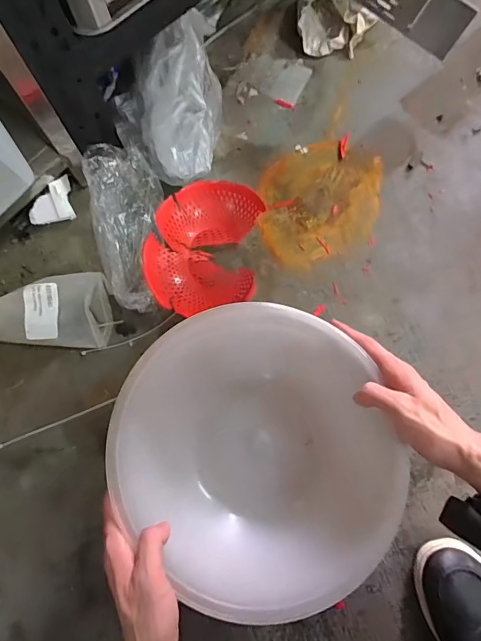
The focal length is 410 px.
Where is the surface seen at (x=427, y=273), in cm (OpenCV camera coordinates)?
(29.4, -7.5, 64.8)

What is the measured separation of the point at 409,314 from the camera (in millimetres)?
632

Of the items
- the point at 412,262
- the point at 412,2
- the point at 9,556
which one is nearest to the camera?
the point at 412,2

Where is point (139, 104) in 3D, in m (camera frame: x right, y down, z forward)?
(-0.172, -0.370, 0.687)

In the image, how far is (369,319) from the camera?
63.3 cm

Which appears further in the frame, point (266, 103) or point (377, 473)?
point (266, 103)

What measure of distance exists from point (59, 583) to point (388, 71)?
3.165ft

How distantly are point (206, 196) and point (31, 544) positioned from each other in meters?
0.553

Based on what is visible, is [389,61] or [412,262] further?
[389,61]

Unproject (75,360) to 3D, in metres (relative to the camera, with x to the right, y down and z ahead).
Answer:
(-0.251, 0.060, 0.623)

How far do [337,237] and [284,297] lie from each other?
134 mm

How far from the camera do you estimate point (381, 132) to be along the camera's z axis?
2.352 feet

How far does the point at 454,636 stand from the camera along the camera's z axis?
48.3 centimetres

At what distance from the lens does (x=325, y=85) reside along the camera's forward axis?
737 millimetres

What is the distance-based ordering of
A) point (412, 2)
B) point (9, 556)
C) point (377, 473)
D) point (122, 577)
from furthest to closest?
point (9, 556) > point (412, 2) > point (377, 473) > point (122, 577)

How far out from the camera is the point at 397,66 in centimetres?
73.4

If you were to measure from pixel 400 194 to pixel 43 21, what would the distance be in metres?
0.563

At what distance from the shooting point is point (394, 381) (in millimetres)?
419

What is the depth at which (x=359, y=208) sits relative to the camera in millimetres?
674

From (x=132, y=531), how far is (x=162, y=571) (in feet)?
0.158

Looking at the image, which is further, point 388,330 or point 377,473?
point 388,330

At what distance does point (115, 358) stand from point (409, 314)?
1.485 ft

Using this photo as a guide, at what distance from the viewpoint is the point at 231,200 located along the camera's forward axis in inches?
25.37
